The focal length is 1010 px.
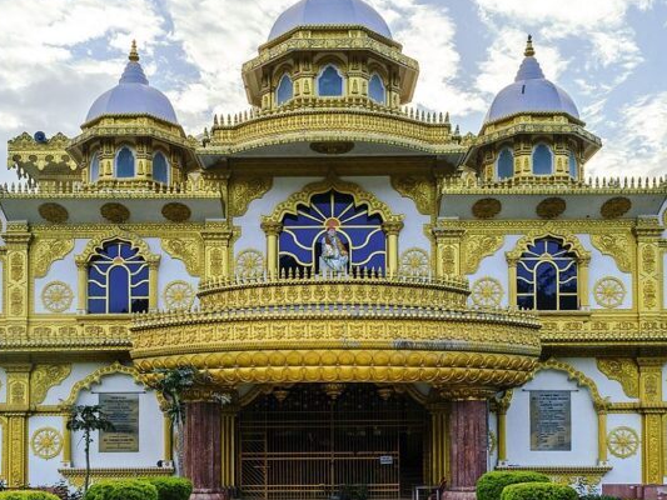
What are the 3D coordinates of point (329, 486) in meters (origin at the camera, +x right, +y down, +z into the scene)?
(-0.09, 5.88, 25.07)

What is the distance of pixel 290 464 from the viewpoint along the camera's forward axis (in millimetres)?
25318

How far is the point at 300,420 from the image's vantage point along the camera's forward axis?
25.5m

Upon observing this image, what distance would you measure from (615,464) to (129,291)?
13215mm

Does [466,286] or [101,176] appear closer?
[466,286]

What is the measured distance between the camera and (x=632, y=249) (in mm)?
26570

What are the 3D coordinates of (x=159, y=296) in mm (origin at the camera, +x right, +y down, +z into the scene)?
(-4541, 1225, 26375)

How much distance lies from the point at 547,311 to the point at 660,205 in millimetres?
4054

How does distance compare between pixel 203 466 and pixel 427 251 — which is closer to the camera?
pixel 203 466

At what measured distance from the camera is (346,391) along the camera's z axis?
2552 cm

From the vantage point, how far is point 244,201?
2661 centimetres

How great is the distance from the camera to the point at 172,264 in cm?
2652

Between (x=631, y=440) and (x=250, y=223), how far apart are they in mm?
11246

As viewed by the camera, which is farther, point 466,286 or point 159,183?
point 159,183

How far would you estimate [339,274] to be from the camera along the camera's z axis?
2091 cm

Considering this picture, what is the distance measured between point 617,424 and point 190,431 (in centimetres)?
1099

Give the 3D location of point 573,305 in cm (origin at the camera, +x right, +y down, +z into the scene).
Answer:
(626, 145, 2640)

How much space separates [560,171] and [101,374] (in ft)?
44.0

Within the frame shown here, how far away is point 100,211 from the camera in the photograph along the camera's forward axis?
2621 centimetres

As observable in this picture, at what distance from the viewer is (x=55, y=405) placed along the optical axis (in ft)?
84.3

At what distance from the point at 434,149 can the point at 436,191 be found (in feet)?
5.68
